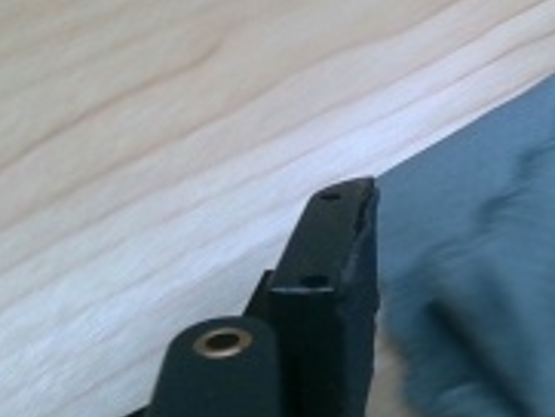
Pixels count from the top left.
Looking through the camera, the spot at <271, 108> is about 14.8 cm away.
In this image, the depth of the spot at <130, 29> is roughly 15.9 cm.
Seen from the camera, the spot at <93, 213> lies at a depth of 13.7 cm.
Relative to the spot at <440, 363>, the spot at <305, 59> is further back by 3.9 cm.
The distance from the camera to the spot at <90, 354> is 12.4 cm.
